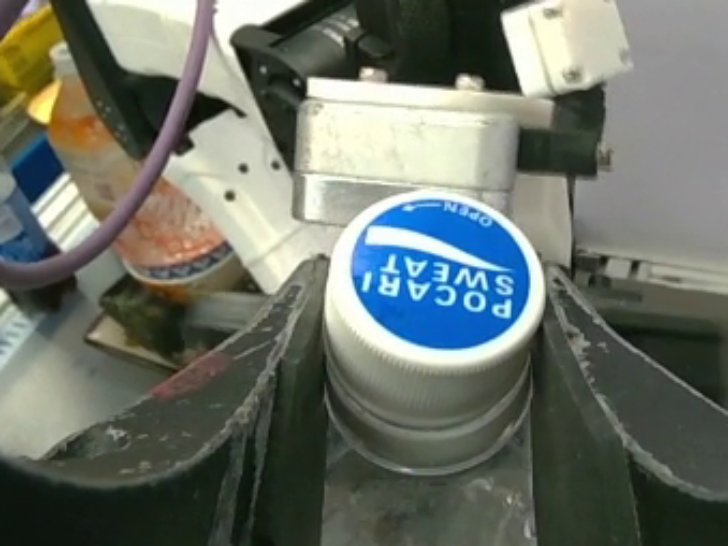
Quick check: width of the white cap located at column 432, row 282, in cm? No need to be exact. 3 centimeters
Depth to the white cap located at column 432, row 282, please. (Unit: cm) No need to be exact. 11 centimeters
